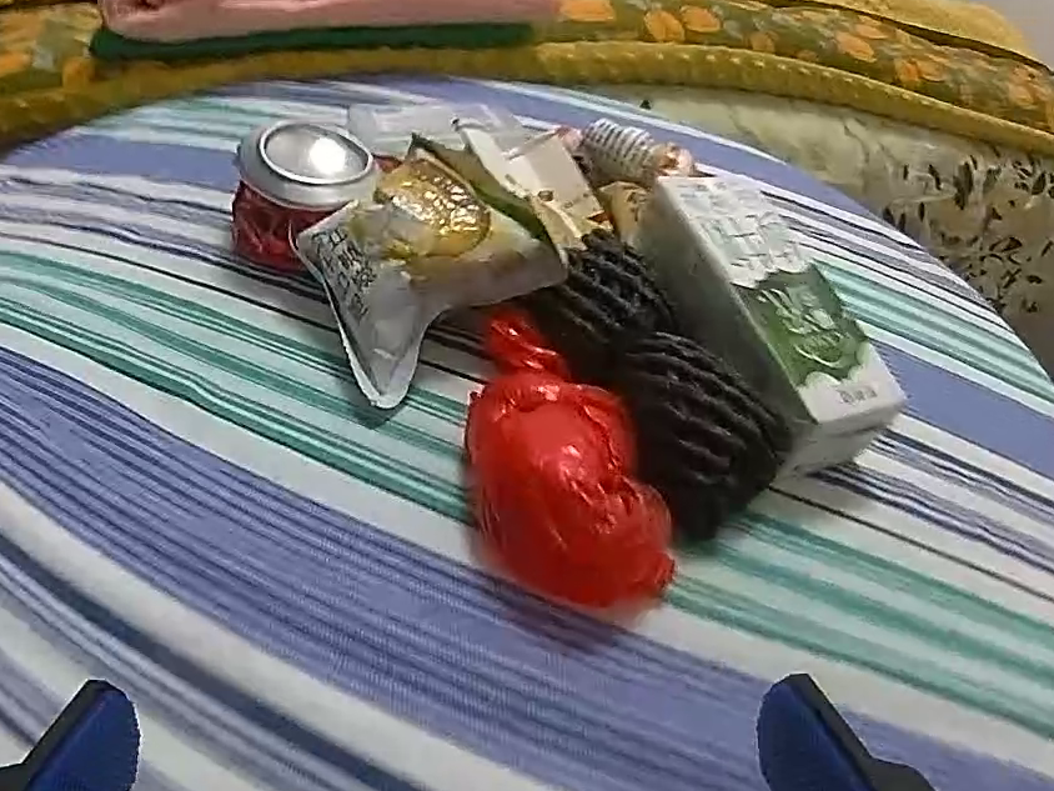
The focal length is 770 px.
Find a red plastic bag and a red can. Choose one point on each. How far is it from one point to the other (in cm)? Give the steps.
Red plastic bag: pixel (571, 515), depth ≈ 19.7 cm
Red can: pixel (300, 171), depth ≈ 28.7 cm
Offset in the image plane ≈ 16.1 cm
Depth offset = 28.7 - 19.7 = 9.0 cm
Total distance = √(offset in the image plane² + depth offset²) = √(16.1² + 9.0²) = 18.4 cm
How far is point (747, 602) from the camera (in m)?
0.21
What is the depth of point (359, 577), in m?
0.21
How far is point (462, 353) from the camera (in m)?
0.29
